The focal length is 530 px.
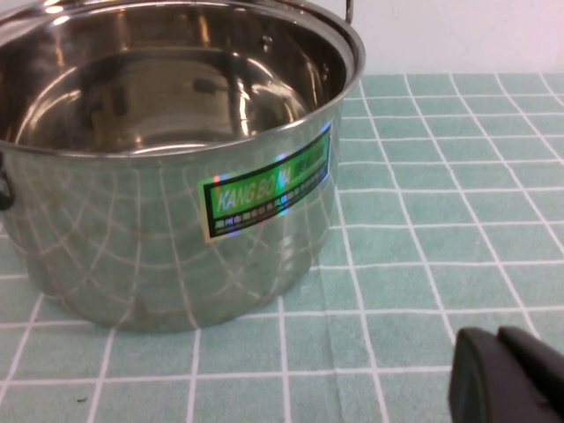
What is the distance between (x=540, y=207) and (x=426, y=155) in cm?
9.7

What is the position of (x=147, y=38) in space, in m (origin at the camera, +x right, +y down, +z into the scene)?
(-0.098, -0.136, 0.397)

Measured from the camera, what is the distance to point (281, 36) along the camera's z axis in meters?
0.375

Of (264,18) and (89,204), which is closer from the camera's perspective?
(89,204)

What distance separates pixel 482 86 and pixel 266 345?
38.3 cm

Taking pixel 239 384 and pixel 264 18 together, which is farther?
pixel 264 18

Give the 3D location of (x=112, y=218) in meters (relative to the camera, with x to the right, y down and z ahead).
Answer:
(-0.076, -0.002, 0.241)

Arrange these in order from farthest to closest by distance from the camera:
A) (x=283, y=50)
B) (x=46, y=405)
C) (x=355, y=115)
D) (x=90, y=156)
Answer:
(x=355, y=115), (x=283, y=50), (x=46, y=405), (x=90, y=156)

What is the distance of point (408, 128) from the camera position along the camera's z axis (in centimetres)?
48.0

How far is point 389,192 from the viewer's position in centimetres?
40.6

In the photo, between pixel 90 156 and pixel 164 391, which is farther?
pixel 164 391

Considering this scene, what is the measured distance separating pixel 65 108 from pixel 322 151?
205 mm

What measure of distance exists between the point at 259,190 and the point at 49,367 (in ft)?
0.487

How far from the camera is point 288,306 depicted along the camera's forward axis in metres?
0.318

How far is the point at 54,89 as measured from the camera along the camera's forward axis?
1.206 ft

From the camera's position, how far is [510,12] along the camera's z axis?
54.4cm

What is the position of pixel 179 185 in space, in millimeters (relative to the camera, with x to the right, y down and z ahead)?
(-44, -16, 231)

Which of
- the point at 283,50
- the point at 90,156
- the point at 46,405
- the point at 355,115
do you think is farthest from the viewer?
the point at 355,115

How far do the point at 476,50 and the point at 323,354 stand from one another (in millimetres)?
416

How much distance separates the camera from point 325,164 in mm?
289

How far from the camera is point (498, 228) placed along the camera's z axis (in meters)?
0.375

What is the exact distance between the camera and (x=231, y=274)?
0.282m

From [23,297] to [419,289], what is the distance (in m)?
0.240
